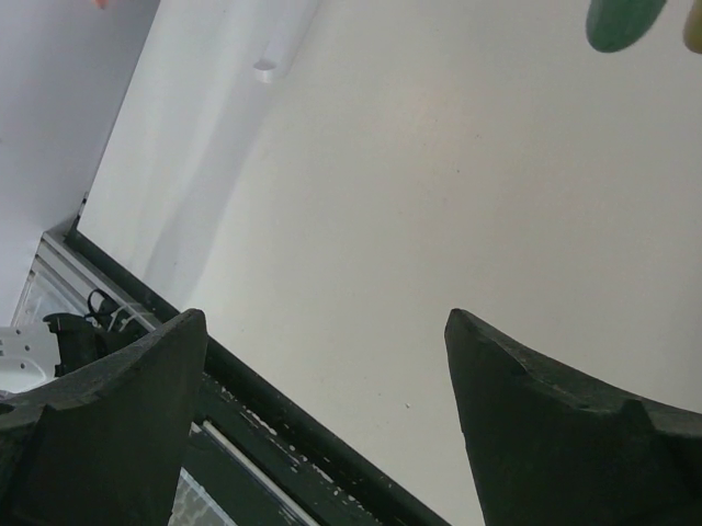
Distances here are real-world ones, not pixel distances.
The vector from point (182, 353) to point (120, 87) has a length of 77.9 cm.
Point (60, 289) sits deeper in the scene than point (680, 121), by 35.4 cm.
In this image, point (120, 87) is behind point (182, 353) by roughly 63.2 cm.
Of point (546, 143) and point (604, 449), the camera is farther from point (546, 143).
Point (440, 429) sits 43.0 cm from the camera.
